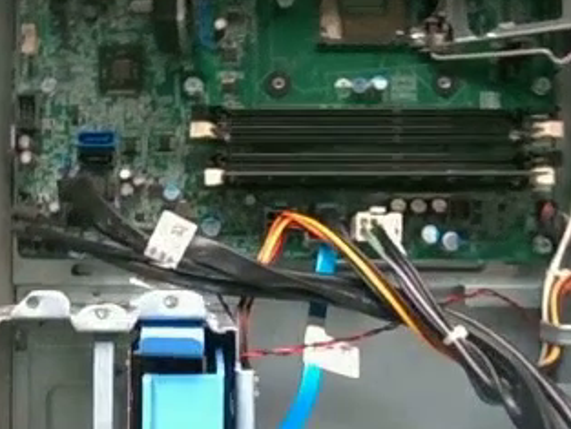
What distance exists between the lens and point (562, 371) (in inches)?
12.53

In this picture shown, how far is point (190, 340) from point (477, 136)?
201mm

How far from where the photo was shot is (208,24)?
1.096 feet

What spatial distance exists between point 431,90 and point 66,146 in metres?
0.167

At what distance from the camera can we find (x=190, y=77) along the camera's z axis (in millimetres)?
332

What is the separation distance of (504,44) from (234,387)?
0.217 metres

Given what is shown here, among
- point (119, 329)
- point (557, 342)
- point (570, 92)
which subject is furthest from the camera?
point (570, 92)

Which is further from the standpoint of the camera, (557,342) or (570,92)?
(570,92)

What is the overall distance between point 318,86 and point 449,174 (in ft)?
0.236

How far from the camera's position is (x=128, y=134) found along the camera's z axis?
0.326 m

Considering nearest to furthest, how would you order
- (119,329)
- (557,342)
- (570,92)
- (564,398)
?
(119,329) < (564,398) < (557,342) < (570,92)

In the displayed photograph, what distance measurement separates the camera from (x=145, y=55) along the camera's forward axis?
0.330 metres

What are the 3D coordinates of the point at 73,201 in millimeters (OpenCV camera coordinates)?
(-83, -5, 276)

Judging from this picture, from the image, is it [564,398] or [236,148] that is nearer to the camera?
[564,398]

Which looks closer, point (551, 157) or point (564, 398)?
point (564, 398)

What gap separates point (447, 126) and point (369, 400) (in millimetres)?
131

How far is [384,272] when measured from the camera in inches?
11.43

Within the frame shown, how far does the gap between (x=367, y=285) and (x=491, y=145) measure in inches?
3.72

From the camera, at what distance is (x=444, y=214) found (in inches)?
13.19

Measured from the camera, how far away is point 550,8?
0.338 m

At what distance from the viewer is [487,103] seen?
0.346 m

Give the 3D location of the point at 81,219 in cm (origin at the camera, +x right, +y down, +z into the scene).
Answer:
(-8.2, 0.2, 28.4)

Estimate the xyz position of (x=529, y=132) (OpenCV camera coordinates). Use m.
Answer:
(0.103, -0.035, 0.332)
